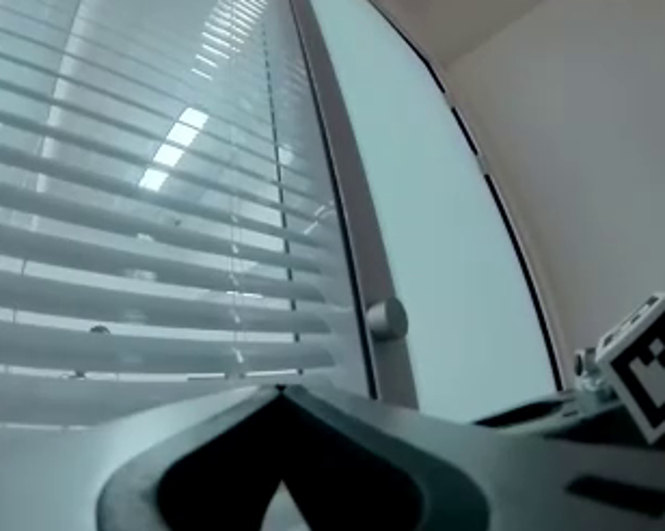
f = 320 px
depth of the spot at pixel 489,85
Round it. 120 centimeters
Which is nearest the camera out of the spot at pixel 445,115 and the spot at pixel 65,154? The spot at pixel 65,154
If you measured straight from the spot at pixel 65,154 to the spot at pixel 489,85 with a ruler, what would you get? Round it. 150 centimeters
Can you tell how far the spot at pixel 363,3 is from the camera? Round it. 92 centimeters
